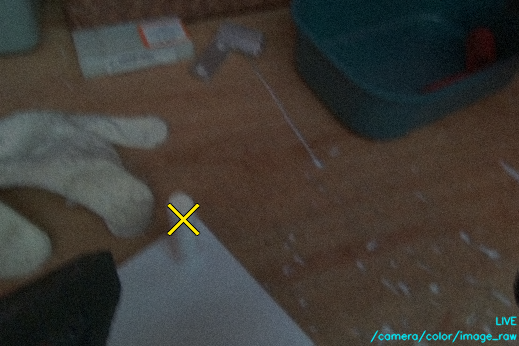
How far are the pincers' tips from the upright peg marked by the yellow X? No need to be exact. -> The upright peg marked by the yellow X is 14 cm away.
